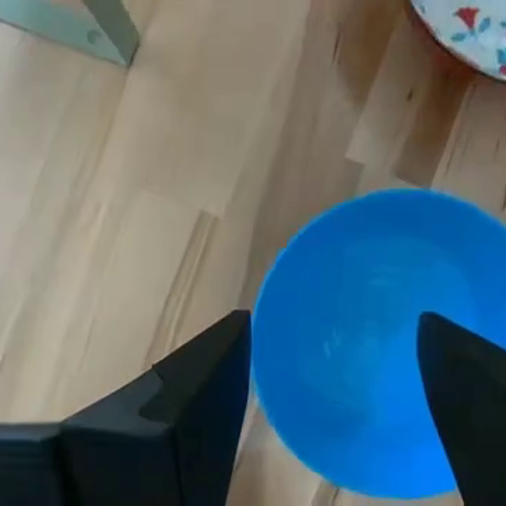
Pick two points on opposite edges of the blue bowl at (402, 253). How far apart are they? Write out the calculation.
Physical size ≈ 11.7 cm
Opposite edges: (298, 456), (491, 218)
Size in pixels = √((491 - 298)² + (456 - 218)²) = 306 px
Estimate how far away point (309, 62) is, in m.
0.219
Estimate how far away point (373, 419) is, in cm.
20.1
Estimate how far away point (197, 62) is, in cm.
21.7
